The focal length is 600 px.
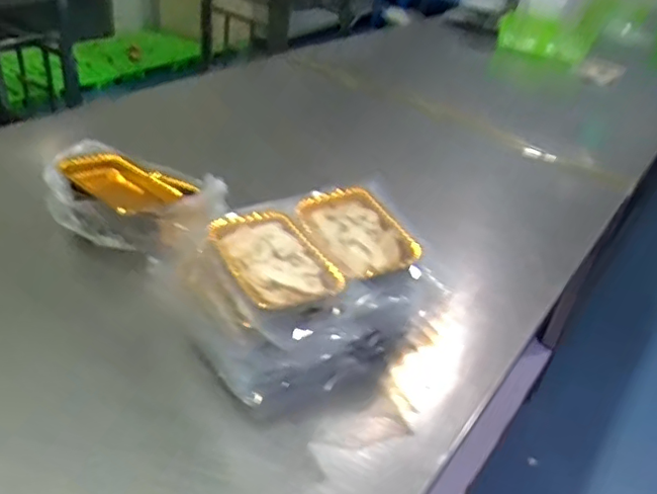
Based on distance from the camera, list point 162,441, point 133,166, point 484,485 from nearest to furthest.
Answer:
point 162,441 → point 133,166 → point 484,485

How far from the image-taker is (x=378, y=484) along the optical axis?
0.675 meters

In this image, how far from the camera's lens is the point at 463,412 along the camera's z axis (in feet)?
2.605

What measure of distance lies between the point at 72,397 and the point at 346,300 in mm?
347

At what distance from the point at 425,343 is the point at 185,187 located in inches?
18.68

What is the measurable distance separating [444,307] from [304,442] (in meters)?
0.315

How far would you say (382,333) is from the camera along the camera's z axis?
81.1 cm

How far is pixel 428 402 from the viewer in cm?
79.2

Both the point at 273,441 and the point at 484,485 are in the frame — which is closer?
the point at 273,441

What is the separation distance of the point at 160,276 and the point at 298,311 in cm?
22.8

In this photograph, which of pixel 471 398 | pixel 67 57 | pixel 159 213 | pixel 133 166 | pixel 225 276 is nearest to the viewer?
pixel 225 276

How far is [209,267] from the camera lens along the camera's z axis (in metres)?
0.752

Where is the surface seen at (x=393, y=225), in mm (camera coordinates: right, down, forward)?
(95, -32, 871)

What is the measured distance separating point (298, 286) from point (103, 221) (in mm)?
355

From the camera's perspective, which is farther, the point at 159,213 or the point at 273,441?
the point at 159,213

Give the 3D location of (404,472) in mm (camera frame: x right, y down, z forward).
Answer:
(88, 260, 693)

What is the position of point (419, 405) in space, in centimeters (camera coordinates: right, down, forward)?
(12.0, 20.7, 78.4)

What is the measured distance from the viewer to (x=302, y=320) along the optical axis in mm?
707

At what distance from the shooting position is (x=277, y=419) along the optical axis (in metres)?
0.708

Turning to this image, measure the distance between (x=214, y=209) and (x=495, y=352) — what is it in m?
0.568

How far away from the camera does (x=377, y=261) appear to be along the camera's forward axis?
815mm

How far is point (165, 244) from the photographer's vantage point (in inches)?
35.23
